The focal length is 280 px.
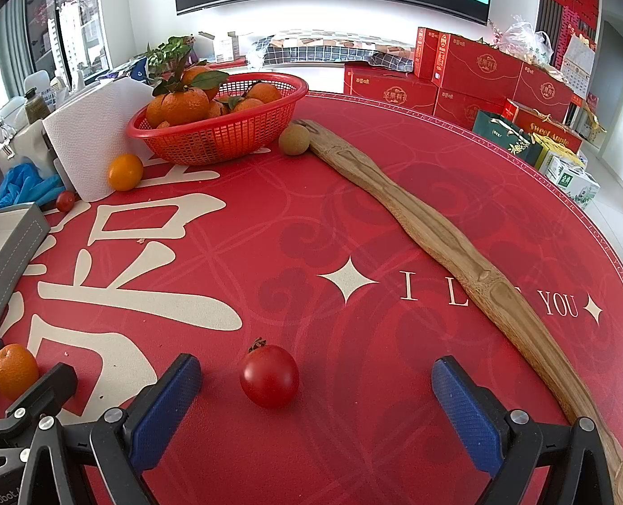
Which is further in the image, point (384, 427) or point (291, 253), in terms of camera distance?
point (291, 253)

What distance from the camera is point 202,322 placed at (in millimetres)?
122

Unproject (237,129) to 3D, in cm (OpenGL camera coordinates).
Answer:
(-5.3, 9.0, -18.2)

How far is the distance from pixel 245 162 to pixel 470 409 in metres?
0.220

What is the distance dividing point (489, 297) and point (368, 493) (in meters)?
0.108

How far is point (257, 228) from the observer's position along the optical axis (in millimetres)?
164

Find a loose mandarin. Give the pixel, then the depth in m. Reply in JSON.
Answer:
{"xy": [125, 172], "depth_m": 0.185}

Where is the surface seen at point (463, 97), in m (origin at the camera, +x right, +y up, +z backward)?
(0.675, 0.721, -0.974)

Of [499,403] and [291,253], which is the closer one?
[499,403]

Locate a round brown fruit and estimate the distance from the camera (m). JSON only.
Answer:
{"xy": [294, 140], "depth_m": 0.207}

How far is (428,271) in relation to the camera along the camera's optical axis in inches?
5.59

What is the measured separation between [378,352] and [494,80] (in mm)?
1390

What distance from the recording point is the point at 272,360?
0.301ft

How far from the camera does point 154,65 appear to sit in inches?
47.63

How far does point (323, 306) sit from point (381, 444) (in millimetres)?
68

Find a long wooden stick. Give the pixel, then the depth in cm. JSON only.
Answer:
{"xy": [447, 244], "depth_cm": 14.4}

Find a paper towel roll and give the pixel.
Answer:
(83,146)

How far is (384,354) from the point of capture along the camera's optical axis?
0.112 meters

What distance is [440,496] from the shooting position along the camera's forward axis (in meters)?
0.067

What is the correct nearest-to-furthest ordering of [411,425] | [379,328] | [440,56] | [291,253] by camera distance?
[411,425]
[379,328]
[291,253]
[440,56]

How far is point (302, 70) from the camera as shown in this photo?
1187 millimetres

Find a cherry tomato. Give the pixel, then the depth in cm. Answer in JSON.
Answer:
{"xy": [269, 376], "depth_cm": 8.9}
